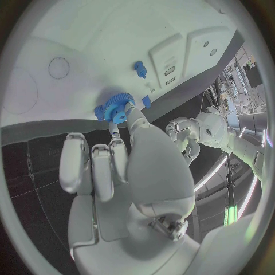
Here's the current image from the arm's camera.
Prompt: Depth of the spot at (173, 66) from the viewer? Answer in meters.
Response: Roughly 0.11 m.

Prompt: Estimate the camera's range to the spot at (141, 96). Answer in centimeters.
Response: Looks like 19 cm.

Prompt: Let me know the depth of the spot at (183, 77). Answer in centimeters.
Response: It's roughly 17 cm from the lens.

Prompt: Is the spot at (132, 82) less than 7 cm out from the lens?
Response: nope

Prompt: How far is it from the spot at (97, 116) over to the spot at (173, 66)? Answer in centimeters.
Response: I get 17 cm.

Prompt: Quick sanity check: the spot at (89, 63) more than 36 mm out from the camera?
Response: yep

